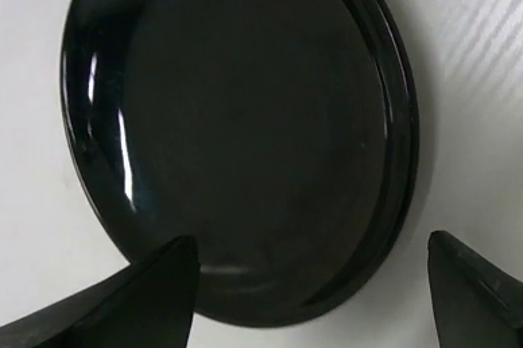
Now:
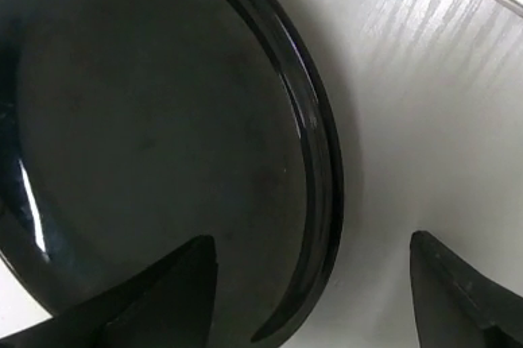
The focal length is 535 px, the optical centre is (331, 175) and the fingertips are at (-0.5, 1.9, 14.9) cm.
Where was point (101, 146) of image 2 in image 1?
[196, 113]
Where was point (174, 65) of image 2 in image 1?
[276, 44]
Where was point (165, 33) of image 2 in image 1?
[272, 14]
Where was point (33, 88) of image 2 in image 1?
[143, 56]
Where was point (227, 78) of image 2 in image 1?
[323, 59]
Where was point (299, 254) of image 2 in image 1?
[369, 222]
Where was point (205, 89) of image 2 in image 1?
[301, 68]
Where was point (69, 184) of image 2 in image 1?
[162, 145]
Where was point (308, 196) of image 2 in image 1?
[386, 169]
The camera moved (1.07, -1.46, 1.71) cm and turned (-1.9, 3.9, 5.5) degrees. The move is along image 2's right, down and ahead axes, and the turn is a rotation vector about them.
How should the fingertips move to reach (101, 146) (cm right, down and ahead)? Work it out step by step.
Match in image 1: (196, 113)
Lens distortion: small
With the camera's turn undone = (196, 113) rotated by (1.9, -3.9, -5.5) degrees = (150, 109)
Shift in x = 150 - 101 = 49 px
Pixels from centre = 150 - 331 = -181 px
Depth = (focal length · move right - pixels from centre · move ahead) / shift = (535 · 1.07 - (-181) · 1.71) / 49 = (572.45 - (-309.51)) / 49 = 881.96 / 49 = 18.0 cm
Right of the camera = (x - centre x) · depth / focal length = (101 - 331) · 18.0 / 535 = -7.7 cm
Down from the camera = (y - centre y) · depth / focal length = (146 - 175) · 18.0 / 535 = -1.0 cm
Offset = (right, down, depth) - fingertips = (-7.7, -1.0, 18.0) - (-0.5, 1.9, 14.9) = (-7.2, -2.9, 3.1) cm
Between the fingers? no
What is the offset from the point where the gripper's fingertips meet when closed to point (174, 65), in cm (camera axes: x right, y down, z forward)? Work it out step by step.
Match in image 1: (276, 44)
Lens distortion: small
With the camera's turn undone = (276, 44) rotated by (1.9, -3.9, -5.5) degrees = (225, 31)
Shift in x = 225 - 174 = 51 px
Pixels from centre = 225 - 331 = -106 px
Depth = (focal length · move right - pixels from centre · move ahead) / shift = (535 · 1.07 - (-106) · 1.71) / 51 = (572.45 - (-181.26)) / 51 = 753.71 / 51 = 14.8 cm
Right of the camera = (x - centre x) · depth / focal length = (174 - 331) · 14.8 / 535 = -4.3 cm
Down from the camera = (y - centre y) · depth / focal length = (65 - 175) · 14.8 / 535 = -3.0 cm
Offset = (right, down, depth) - fingertips = (-4.3, -3.0, 14.8) - (-0.5, 1.9, 14.9) = (-3.8, -4.9, -0.1) cm
Between the fingers? no
